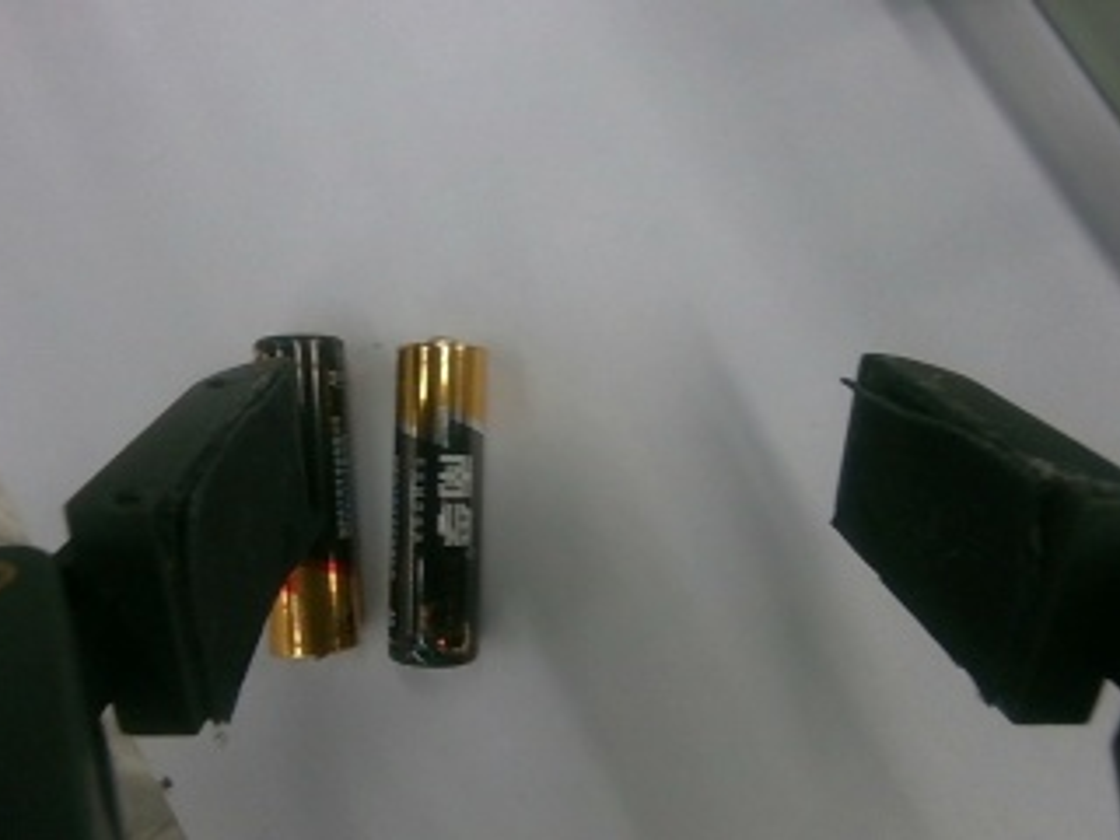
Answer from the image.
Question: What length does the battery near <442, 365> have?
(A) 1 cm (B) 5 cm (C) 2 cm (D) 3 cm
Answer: B

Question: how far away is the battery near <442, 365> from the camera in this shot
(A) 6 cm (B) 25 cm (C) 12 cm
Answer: C

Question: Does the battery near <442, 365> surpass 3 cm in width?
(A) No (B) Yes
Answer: A

